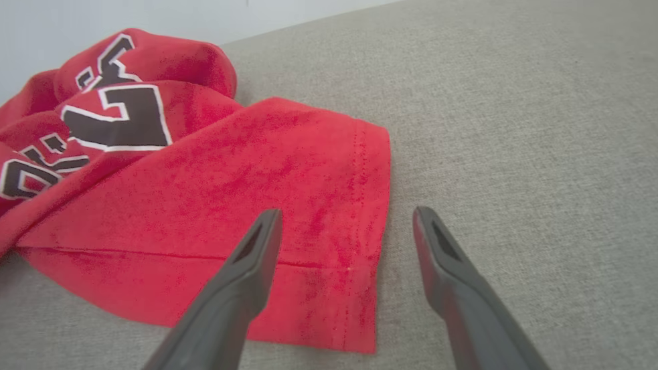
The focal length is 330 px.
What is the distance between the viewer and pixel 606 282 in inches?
4.82

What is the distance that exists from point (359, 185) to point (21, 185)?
19.0 cm

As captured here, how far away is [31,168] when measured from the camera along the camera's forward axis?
20.0cm

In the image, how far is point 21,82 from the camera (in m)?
0.640

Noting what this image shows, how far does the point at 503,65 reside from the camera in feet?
0.745

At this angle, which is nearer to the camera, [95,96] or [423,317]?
[423,317]

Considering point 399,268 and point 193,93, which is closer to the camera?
point 399,268

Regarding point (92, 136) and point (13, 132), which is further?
point (13, 132)

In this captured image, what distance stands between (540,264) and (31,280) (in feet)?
0.920

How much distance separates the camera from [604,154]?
0.160m

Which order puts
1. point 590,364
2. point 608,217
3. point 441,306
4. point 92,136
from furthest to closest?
point 92,136, point 608,217, point 590,364, point 441,306

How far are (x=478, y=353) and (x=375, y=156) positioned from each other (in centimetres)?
12.6

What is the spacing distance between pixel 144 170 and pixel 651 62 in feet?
1.044

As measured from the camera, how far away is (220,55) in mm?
234

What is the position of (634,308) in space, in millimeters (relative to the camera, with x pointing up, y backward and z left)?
(-49, -114, -122)

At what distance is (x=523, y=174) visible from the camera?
164mm

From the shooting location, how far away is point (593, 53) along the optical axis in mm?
218

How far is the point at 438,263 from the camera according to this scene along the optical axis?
8.4 centimetres

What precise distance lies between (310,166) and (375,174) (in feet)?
0.113

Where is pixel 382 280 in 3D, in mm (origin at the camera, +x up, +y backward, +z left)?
(-45, -149, -25)

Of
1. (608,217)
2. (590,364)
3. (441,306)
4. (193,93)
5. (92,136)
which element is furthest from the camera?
(193,93)

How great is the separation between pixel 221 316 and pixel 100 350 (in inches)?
5.39

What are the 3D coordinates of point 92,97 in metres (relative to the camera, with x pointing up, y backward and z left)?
(0.045, -0.182, 0.123)
